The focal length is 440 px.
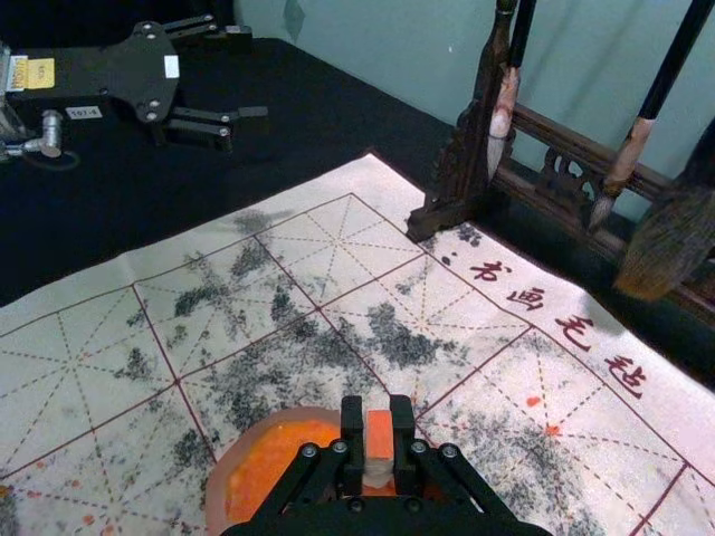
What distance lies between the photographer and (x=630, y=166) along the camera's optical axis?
0.714ft

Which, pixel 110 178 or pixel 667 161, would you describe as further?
pixel 110 178

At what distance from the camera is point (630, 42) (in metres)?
0.312

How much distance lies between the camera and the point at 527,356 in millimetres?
259

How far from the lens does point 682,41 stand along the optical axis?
180 mm

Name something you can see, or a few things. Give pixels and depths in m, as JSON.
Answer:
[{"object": "small block", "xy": [379, 429], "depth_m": 0.152}]

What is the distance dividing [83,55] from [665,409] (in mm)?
399

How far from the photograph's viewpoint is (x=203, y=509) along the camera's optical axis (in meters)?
0.212

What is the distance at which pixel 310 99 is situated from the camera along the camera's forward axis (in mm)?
540

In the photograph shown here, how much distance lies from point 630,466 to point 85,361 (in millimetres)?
311

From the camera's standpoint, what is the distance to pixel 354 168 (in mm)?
424

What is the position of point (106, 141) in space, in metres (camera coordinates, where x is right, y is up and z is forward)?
(-0.270, 0.138, 0.475)

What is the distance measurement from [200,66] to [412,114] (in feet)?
1.097

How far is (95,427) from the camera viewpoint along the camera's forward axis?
0.243 metres

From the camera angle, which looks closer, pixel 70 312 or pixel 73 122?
pixel 73 122

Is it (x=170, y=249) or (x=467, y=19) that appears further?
(x=467, y=19)

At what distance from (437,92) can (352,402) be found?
412 millimetres

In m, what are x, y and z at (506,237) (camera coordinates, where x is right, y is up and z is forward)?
(0.119, 0.024, 0.345)
